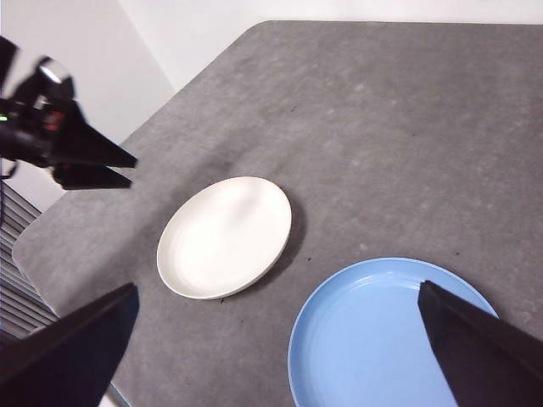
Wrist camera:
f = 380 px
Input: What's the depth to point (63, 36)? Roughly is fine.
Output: 119cm
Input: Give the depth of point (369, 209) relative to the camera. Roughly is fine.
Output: 49cm
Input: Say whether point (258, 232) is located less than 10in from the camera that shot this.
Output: no
